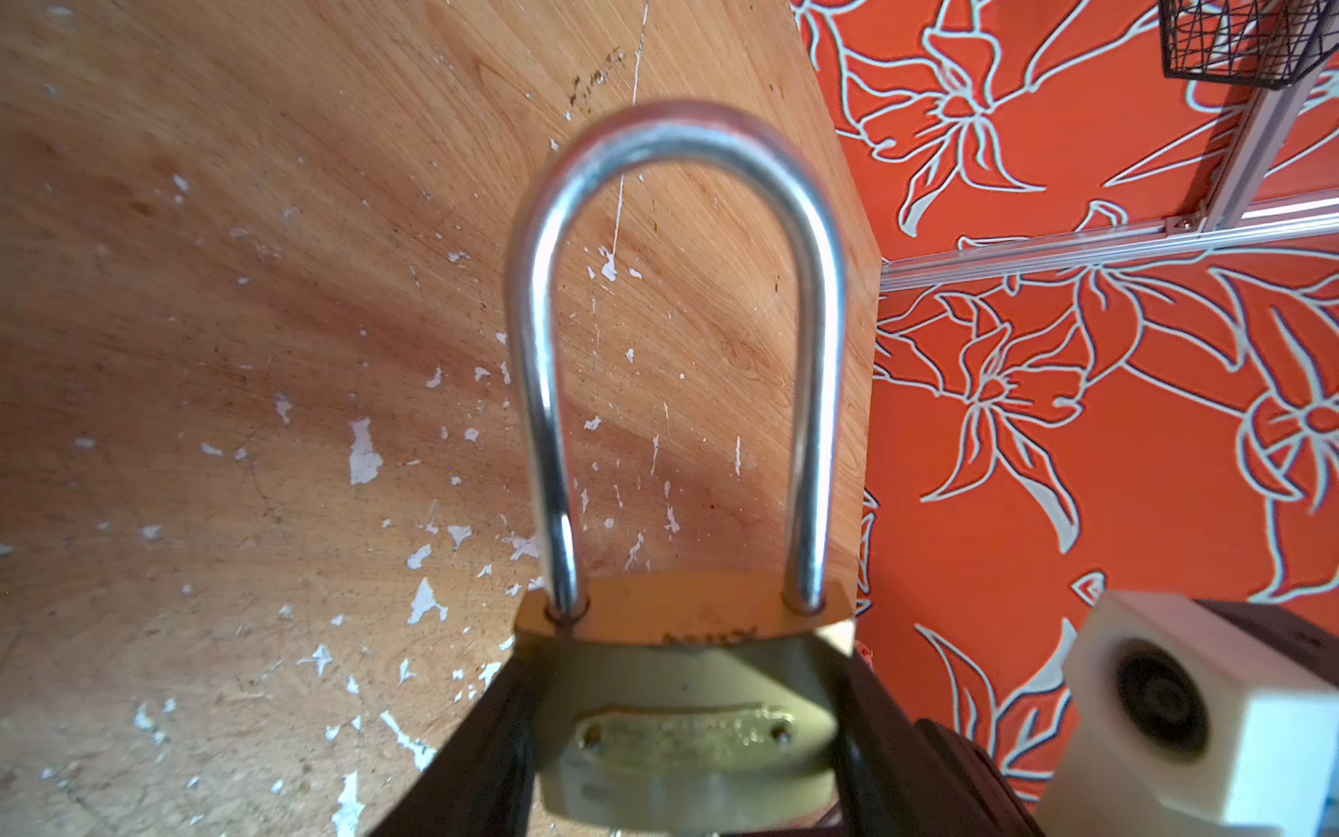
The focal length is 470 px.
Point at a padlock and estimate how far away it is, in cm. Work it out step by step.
Location: (685, 669)
Edge pixels: (531, 470), (832, 463)
Size in pixels = sqrt((832 - 531)^2 + (470 - 463)^2) = 301 px
Actual size: about 4.7 cm
Distance = focal length * actual size / size in pixels = 470 * 4.7 / 301 = 7.3 cm
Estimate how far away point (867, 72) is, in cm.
52.5
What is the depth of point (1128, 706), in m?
0.11
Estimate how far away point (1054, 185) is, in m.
0.61
